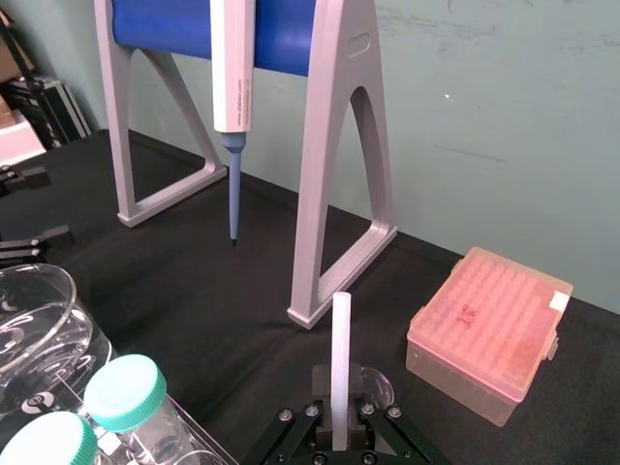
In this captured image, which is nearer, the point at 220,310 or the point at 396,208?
the point at 220,310

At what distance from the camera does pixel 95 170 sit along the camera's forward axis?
612 millimetres

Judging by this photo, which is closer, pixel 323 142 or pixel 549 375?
pixel 323 142

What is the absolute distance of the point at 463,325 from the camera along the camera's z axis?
0.279 metres

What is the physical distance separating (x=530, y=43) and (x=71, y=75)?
1.500 m

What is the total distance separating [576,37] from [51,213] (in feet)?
2.369

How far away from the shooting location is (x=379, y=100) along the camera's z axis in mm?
303

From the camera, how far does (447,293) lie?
0.990 ft

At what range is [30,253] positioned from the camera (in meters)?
0.304

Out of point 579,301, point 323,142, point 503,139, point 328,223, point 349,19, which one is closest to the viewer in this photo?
point 349,19

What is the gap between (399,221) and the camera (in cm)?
80.6

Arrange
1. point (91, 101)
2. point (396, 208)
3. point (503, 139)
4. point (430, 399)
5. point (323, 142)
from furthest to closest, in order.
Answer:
1. point (91, 101)
2. point (396, 208)
3. point (503, 139)
4. point (430, 399)
5. point (323, 142)

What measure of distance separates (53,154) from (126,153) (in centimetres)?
33.7

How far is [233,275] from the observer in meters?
0.408

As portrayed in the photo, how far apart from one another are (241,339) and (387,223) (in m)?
0.197

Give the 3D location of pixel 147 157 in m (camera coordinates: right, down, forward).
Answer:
(-0.281, -0.138, 0.642)

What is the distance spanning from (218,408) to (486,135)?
0.546 meters

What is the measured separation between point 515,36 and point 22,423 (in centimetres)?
64.3

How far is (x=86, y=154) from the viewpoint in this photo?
0.662m

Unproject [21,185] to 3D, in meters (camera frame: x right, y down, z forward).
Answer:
(-0.271, -0.049, 0.351)

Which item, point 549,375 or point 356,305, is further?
point 356,305

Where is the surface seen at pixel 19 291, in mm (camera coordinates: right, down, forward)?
(-204, 36, 263)

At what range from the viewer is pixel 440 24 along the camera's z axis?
54.9 cm
